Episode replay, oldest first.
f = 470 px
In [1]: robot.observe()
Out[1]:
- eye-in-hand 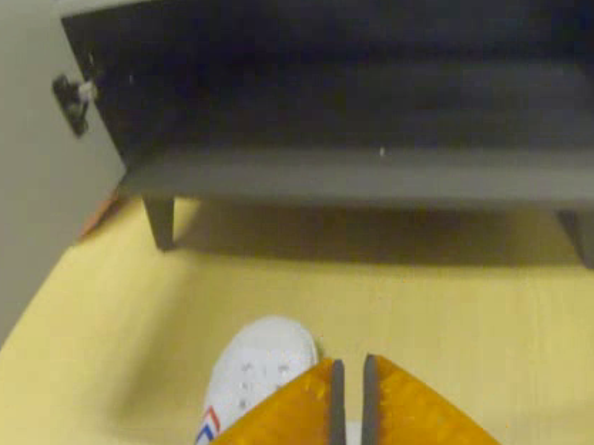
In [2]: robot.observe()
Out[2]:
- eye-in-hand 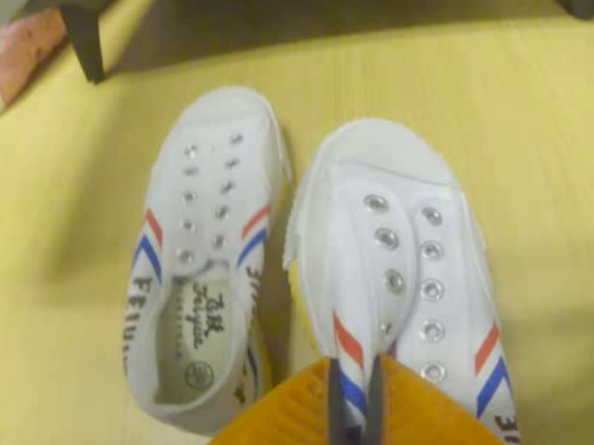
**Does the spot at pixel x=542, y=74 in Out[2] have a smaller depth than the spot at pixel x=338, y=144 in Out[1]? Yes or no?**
yes

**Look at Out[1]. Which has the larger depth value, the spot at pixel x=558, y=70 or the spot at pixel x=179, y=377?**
the spot at pixel x=558, y=70

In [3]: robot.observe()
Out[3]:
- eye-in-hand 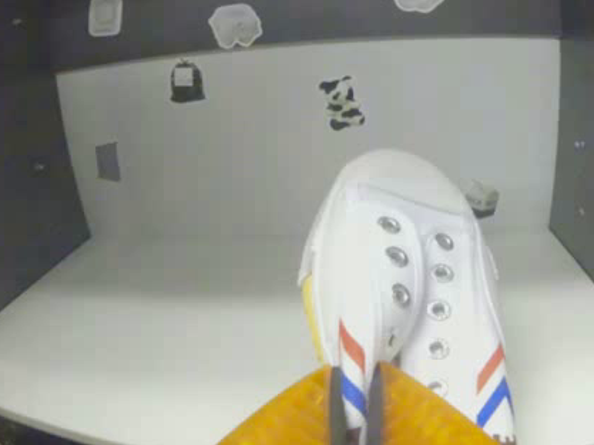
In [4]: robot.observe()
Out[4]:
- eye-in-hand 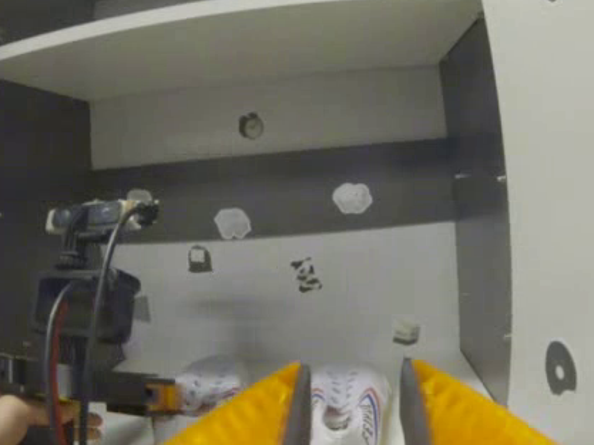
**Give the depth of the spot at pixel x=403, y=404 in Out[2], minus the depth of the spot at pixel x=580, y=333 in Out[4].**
-8.5 centimeters

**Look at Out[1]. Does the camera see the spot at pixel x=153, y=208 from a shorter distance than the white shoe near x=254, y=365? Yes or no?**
no

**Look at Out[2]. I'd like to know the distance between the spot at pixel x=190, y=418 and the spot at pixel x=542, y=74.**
32.3 centimeters

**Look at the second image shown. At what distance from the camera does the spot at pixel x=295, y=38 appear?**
35.6 centimeters

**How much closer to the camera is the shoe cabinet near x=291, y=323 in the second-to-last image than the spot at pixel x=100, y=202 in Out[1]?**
6.4 centimeters

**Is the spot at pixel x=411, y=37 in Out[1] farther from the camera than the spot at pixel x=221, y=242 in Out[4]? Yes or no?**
no

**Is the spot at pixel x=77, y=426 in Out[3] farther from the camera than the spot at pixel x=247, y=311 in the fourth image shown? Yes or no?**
no

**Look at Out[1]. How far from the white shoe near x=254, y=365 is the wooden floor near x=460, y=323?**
18.0 centimeters

